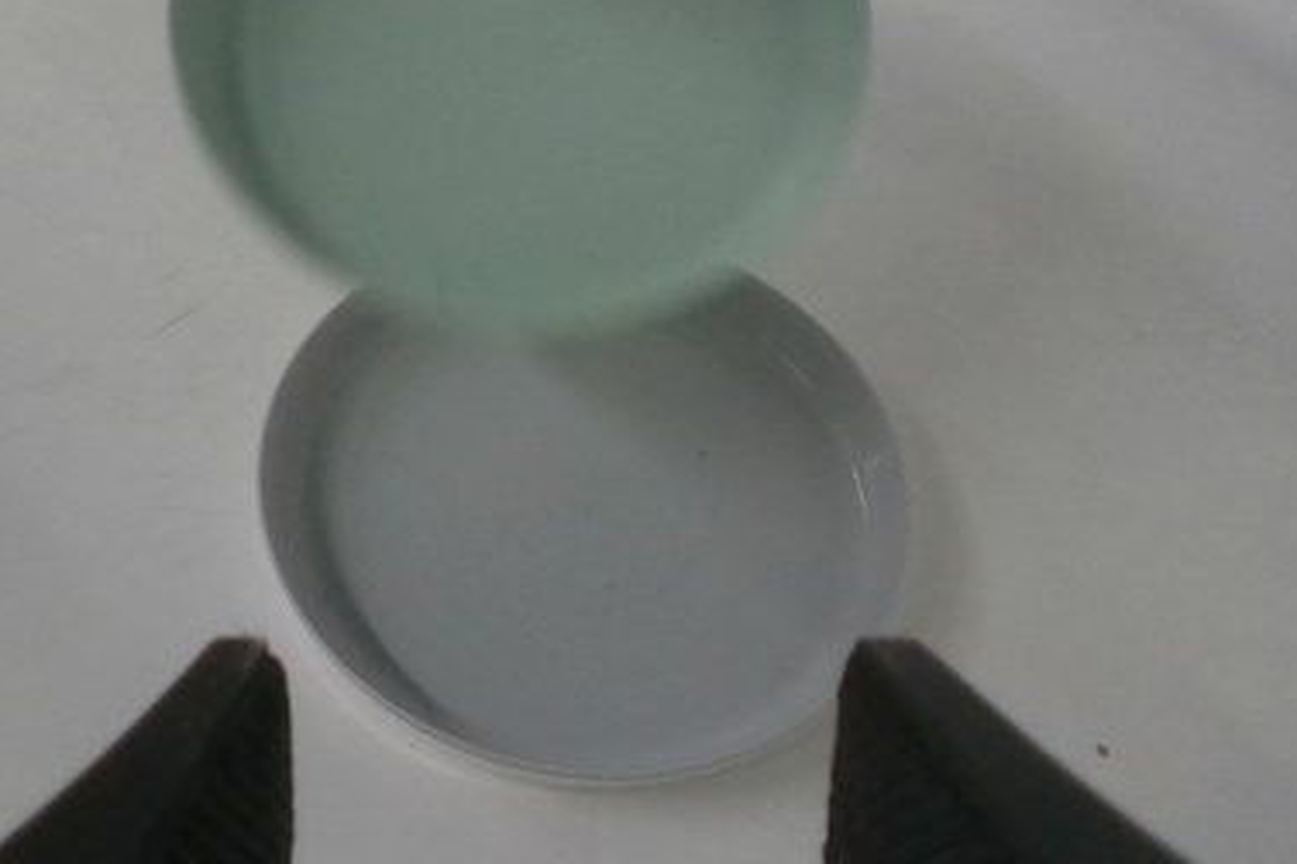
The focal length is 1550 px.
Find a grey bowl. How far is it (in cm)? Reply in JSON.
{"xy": [579, 552], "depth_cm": 44.7}
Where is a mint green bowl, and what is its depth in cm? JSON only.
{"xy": [528, 36], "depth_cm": 43.5}
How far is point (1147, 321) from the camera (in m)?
0.51
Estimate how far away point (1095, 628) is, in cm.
44.2
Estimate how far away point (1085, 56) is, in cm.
58.0
